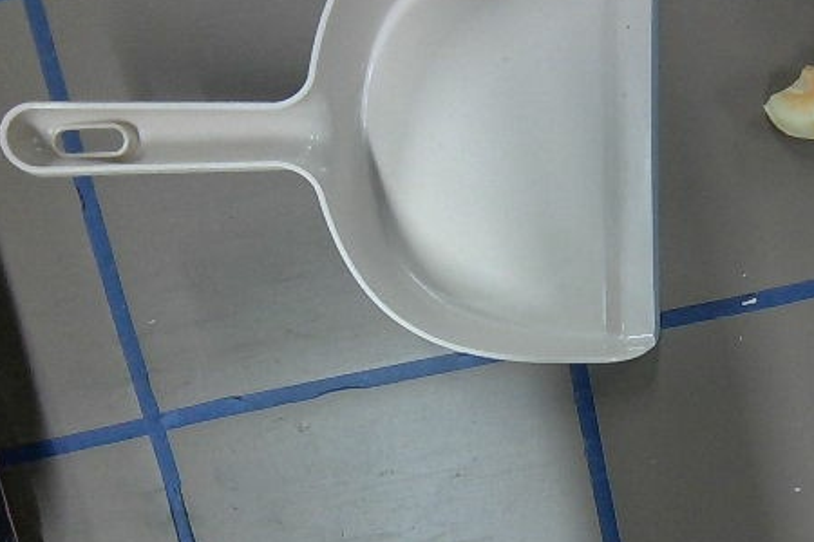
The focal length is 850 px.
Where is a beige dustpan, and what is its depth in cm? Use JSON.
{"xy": [478, 147], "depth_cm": 44.3}
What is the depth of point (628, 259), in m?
0.45
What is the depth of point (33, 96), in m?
0.45
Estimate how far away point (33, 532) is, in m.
0.48
